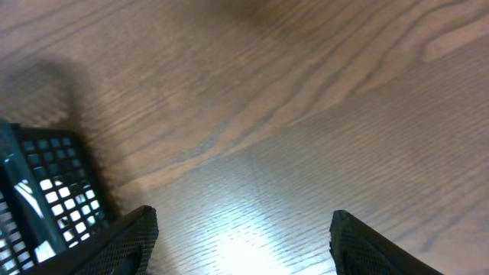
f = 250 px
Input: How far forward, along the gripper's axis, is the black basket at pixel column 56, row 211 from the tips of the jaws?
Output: Roughly 4 inches
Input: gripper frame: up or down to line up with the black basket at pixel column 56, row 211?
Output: Down
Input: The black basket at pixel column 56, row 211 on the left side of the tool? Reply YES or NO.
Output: YES
